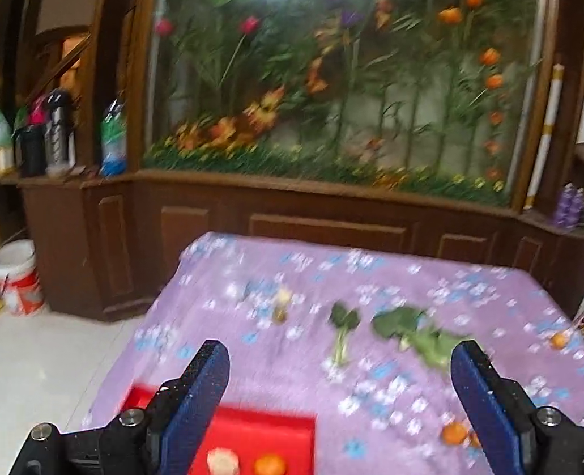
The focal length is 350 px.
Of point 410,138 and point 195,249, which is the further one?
point 410,138

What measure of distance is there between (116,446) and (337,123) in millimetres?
1470

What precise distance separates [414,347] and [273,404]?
257 mm

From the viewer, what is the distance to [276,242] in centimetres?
84.0

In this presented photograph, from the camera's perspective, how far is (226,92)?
53.65 inches

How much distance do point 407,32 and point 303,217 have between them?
3.007ft

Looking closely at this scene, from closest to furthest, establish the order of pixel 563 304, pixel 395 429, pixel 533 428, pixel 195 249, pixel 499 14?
1. pixel 533 428
2. pixel 395 429
3. pixel 195 249
4. pixel 499 14
5. pixel 563 304

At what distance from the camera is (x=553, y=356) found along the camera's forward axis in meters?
0.50

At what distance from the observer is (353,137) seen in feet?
4.71

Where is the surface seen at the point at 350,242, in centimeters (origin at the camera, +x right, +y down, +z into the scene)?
(25.7, 2.3, 151.2)

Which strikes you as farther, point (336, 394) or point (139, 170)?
point (139, 170)

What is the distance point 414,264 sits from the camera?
0.79 metres

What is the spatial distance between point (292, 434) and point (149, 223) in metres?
1.35

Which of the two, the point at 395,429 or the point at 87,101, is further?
the point at 87,101

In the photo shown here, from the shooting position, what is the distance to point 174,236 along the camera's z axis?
153.1cm

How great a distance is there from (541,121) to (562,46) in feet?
1.76

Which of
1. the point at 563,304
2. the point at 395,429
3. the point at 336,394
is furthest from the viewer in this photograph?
the point at 563,304

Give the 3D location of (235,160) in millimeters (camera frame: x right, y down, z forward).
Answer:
(-247, -327, 1458)

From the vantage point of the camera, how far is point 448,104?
1360mm

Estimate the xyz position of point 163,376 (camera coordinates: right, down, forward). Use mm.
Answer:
(-185, 190, 438)

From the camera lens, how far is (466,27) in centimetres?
117.9

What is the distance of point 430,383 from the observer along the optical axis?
45.4cm

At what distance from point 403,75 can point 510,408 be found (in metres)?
1.50
